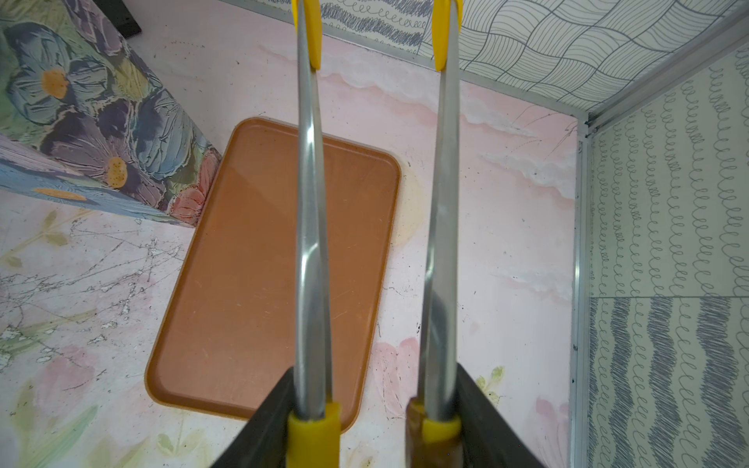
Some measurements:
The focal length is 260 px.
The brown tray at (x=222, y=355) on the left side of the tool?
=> Yes.
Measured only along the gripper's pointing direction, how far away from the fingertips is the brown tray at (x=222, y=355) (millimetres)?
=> About 173 millimeters.
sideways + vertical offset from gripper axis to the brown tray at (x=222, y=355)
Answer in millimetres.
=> Left by 196 millimeters and down by 202 millimeters.
